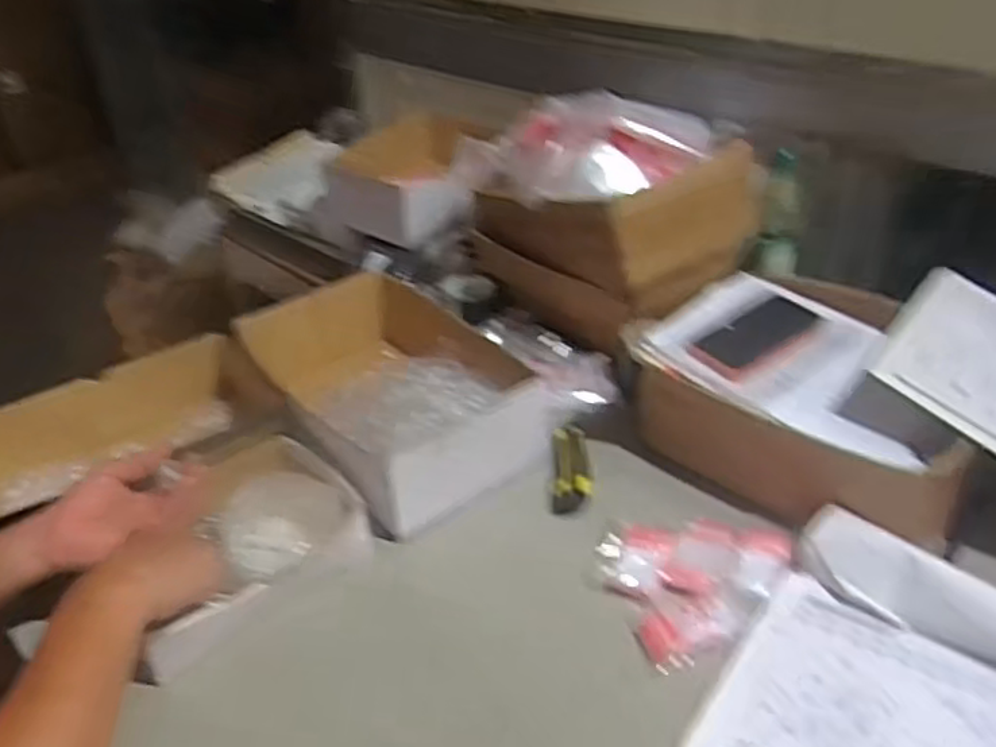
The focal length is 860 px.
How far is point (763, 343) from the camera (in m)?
0.934
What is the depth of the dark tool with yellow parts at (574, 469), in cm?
96.1
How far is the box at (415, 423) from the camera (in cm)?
102.6
